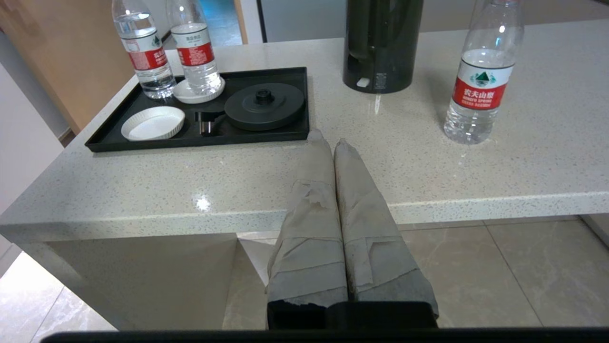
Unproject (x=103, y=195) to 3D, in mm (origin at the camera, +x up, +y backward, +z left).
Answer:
(-29, -390, 259)

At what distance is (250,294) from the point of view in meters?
1.134

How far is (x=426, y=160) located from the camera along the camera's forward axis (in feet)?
1.303

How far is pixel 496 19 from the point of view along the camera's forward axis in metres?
0.317

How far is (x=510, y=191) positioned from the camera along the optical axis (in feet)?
1.146

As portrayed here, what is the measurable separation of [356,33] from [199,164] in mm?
324

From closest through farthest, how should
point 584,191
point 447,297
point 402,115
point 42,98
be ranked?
1. point 584,191
2. point 402,115
3. point 447,297
4. point 42,98

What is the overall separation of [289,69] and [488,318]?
1.071 m

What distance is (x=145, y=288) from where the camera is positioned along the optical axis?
0.625 metres

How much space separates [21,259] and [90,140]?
1133 millimetres

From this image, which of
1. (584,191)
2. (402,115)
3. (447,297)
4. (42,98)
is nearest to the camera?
(584,191)

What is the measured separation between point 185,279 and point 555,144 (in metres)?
0.823

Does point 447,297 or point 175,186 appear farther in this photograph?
point 447,297

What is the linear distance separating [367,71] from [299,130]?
17.1 centimetres

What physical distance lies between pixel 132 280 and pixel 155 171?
0.296 meters

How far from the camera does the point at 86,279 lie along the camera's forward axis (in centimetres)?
47.4

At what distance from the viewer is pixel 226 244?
3.727 feet

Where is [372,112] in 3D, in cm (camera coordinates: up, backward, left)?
(9.7, -49.6, -10.8)

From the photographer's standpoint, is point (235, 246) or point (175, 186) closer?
point (175, 186)

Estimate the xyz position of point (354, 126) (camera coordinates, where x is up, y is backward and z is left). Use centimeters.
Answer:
(7.0, -46.7, -7.4)

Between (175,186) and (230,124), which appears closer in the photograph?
(175,186)

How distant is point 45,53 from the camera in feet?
5.302

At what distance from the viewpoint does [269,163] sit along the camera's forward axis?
1.358 ft
